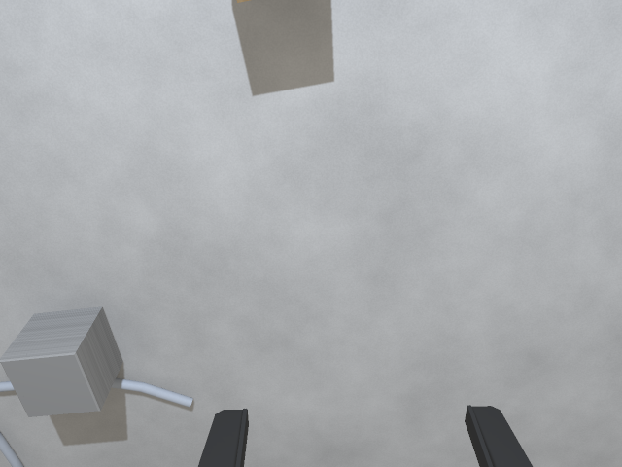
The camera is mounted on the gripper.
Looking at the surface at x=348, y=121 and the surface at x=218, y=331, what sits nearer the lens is the surface at x=348, y=121.
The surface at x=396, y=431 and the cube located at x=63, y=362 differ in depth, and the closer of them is the cube located at x=63, y=362.
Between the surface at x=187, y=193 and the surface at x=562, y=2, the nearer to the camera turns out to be the surface at x=562, y=2.
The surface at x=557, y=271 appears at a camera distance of 11 in.
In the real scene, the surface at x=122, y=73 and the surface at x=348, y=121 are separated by 4 in, point to point.
